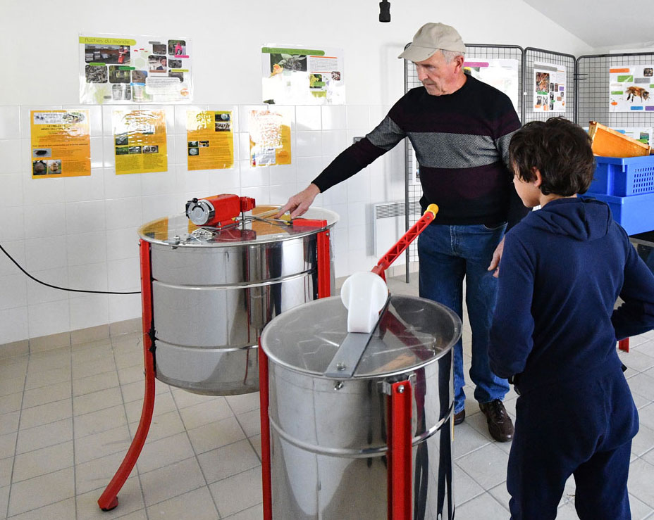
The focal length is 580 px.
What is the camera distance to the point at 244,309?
5.57 ft

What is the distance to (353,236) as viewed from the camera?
4066 mm

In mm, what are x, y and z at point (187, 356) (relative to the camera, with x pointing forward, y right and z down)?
(1739, -420, 291)

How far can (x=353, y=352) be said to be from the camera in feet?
3.55

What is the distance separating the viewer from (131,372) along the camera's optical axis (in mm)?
2820

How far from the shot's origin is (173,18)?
10.5 feet

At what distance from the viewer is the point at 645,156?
233cm

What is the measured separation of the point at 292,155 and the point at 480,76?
1546mm

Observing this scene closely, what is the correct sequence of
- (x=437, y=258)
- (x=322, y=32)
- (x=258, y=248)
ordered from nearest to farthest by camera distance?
1. (x=258, y=248)
2. (x=437, y=258)
3. (x=322, y=32)

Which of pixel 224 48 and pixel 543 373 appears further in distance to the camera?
pixel 224 48

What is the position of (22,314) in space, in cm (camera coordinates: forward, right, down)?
(301, -159, 28)

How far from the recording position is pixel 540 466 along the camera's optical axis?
1205mm

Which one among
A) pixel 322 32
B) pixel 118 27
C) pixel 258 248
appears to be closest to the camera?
pixel 258 248

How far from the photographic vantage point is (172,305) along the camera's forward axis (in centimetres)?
172

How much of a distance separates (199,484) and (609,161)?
1.99m

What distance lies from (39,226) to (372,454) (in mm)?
2557

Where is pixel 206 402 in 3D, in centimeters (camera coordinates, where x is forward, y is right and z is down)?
(250, -52, 62)

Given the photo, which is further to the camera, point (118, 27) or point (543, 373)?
point (118, 27)

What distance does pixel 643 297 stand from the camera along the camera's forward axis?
1240 millimetres

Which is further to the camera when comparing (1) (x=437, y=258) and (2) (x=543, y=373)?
(1) (x=437, y=258)

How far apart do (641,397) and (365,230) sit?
7.06 ft

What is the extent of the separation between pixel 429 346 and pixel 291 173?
107 inches

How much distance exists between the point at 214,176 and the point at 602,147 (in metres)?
2.10
